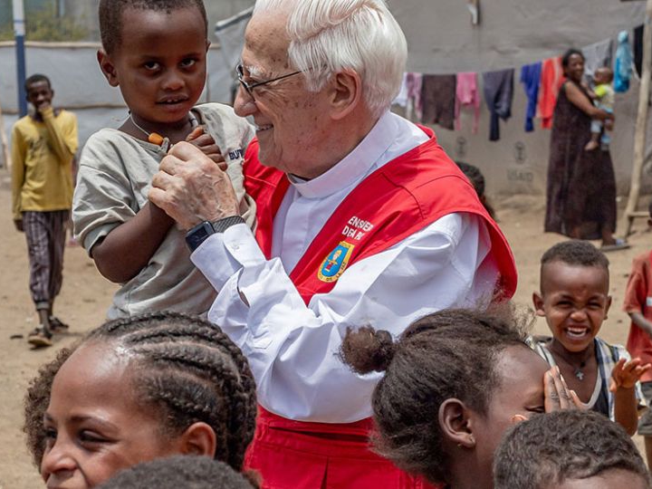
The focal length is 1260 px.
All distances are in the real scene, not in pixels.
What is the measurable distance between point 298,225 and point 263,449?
471 mm

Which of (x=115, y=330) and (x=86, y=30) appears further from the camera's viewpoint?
(x=86, y=30)

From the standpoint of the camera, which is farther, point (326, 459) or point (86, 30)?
point (86, 30)

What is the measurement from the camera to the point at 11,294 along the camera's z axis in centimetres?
1137

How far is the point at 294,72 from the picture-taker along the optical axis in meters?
2.52

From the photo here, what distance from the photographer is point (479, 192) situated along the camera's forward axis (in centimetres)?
515

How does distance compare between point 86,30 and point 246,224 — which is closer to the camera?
point 246,224

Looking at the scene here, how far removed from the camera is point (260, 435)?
261 cm

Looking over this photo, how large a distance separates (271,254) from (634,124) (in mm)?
12289

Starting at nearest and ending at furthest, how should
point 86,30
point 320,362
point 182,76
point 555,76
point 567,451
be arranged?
point 567,451, point 320,362, point 182,76, point 555,76, point 86,30

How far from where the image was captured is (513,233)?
14.1 m

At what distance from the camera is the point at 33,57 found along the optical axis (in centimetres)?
2024

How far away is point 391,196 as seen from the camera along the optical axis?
2.52 m

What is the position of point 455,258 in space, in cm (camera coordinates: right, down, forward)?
(25, 3, 247)

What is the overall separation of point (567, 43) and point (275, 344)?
1318cm

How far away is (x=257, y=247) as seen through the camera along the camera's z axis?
246cm

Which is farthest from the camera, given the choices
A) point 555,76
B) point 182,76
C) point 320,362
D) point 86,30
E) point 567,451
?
point 86,30

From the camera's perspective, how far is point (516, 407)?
2.23 m

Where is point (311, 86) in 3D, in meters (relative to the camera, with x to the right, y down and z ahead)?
(-0.03, -0.32, 2.52)

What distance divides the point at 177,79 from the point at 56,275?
6.63 metres

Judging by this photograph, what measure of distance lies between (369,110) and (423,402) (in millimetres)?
647

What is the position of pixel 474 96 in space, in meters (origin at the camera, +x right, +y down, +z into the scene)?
(1.84, -1.84, 15.78)

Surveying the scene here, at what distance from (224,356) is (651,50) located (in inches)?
458
